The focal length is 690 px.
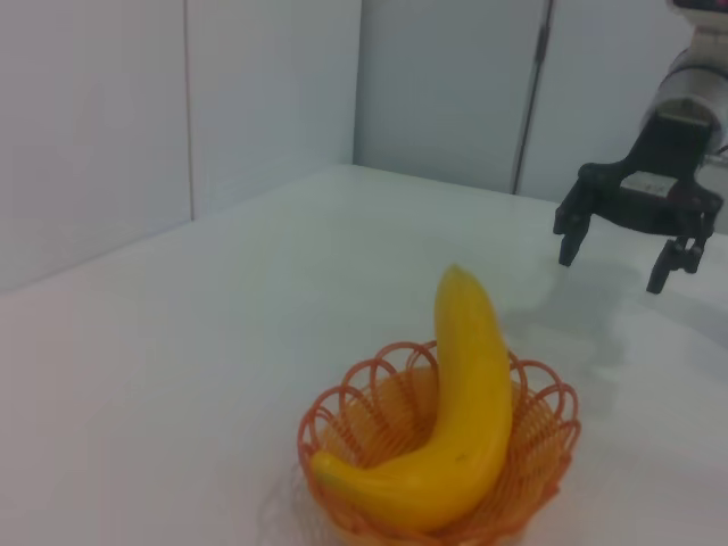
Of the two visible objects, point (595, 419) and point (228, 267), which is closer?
point (595, 419)

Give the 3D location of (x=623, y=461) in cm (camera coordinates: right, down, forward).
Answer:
(16.7, 11.5, 43.6)

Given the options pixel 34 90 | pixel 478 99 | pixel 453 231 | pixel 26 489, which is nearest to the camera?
pixel 26 489

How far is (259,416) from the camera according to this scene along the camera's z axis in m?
0.456

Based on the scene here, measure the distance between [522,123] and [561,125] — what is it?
5.4 centimetres

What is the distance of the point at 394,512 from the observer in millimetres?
336

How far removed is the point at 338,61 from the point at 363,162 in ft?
0.560

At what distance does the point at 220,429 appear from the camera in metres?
0.442

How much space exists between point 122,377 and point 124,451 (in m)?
0.086

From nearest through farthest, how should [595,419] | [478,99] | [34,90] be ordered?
[595,419]
[34,90]
[478,99]

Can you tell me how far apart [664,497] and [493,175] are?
70.4 centimetres

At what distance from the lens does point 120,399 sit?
1.530 ft

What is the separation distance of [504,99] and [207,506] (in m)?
0.790

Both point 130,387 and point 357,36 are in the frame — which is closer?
point 130,387

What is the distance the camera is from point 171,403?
466 mm

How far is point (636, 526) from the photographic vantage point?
384 mm

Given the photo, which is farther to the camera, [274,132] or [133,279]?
[274,132]

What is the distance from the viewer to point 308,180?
1.008 meters

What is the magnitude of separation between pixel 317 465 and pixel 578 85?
2.546 feet

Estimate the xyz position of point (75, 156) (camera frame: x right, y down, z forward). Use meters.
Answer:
(-0.257, -0.110, 0.640)

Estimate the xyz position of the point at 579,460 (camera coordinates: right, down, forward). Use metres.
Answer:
(0.139, 0.115, 0.435)

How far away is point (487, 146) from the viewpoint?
1.039 meters

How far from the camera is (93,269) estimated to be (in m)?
0.663
